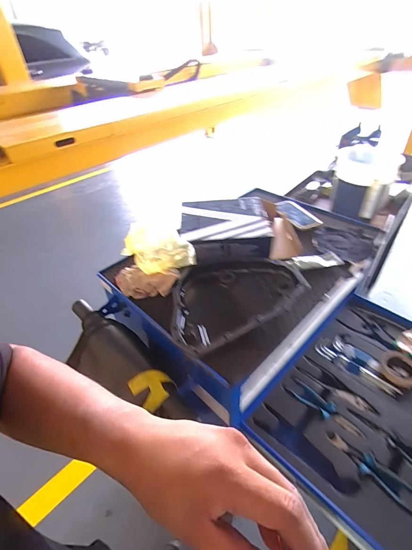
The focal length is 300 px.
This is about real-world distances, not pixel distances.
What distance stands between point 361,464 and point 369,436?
0.219 ft

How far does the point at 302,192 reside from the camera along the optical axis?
4.321 feet

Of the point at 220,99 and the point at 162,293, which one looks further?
the point at 220,99

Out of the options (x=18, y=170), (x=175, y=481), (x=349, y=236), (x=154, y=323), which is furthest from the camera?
(x=18, y=170)

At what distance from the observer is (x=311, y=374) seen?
787mm

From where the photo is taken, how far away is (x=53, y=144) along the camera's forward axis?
3.835 ft

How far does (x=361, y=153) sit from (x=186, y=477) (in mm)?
1160

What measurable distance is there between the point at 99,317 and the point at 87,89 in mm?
2316

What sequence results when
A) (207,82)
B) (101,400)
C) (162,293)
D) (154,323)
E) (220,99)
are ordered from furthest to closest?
(207,82) → (220,99) → (162,293) → (154,323) → (101,400)

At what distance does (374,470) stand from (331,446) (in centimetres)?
8.7

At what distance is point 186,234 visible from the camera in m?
0.742

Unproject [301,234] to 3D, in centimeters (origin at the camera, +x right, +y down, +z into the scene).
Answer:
(27.9, -11.7, 86.0)

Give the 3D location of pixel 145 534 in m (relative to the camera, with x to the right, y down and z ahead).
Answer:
(-0.224, 0.967, 1.101)

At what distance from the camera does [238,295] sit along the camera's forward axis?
70.3cm

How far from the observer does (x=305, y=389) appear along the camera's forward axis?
0.751m

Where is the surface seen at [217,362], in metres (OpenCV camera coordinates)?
(0.021, 0.161, 0.543)

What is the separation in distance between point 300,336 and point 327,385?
0.159 m

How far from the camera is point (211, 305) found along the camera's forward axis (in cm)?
72.3

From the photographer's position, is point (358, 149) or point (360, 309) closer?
point (360, 309)

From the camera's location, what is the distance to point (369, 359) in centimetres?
81.3

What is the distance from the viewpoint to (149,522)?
113.8 centimetres

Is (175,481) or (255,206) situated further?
(255,206)

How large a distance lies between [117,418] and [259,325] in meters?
0.373
